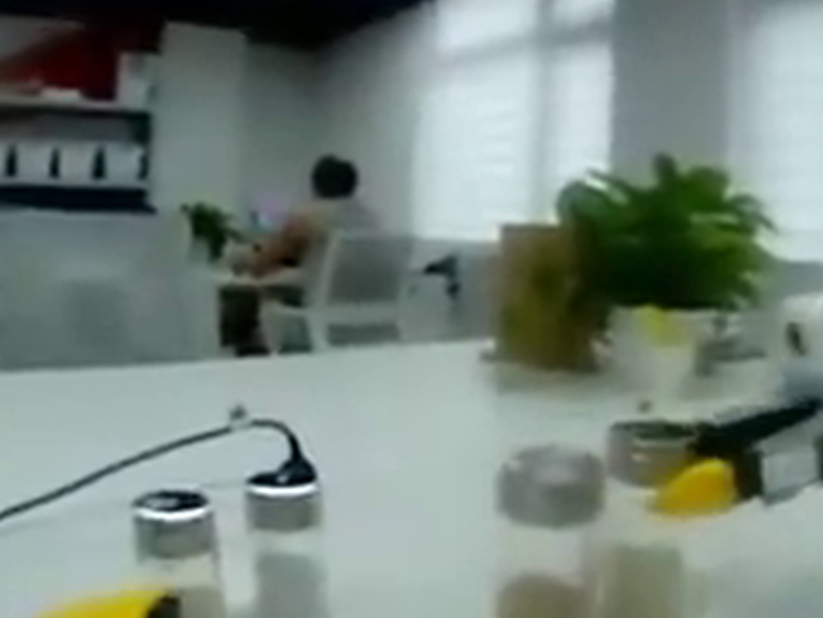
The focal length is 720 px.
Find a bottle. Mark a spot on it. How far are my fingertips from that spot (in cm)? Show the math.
Where the fingertips would meet: at (503, 561), depth ≈ 12.4 cm
Bottle: at (546, 485), depth ≈ 32.8 cm
Forward = object depth - fingertip depth = 32.8 - 12.4 = 20.4 cm
Right of the fingertips ≈ 1.7 cm
Down from the fingertips ≈ 4.4 cm
Straight-line distance = √(forward² + right² + down²) = √(20.4² + 1.7² + 4.4²) = 20.9 cm
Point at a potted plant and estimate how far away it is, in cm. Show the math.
Position in the image: (670, 245)
Edge pixels: (591, 302), (766, 215)
Span in the image = √((766 - 591)² + (302 - 215)²) = 195 px
Actual span ≈ 31.0 cm
Distance from the camera = focal length × actual span / span in the image = 720 × 31.0 / 195 = 114.5 cm
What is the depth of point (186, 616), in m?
0.32
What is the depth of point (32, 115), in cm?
400.5
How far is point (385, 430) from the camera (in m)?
0.81
